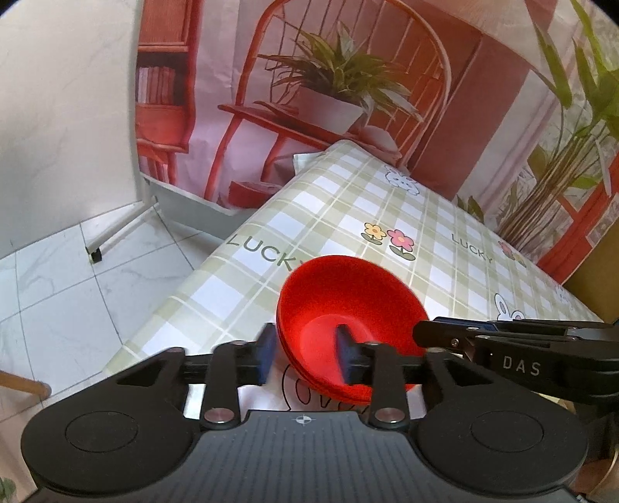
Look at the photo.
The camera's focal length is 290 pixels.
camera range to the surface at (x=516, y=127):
41.1 cm.
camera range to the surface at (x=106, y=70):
55.3 cm.
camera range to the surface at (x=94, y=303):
68.5 cm.
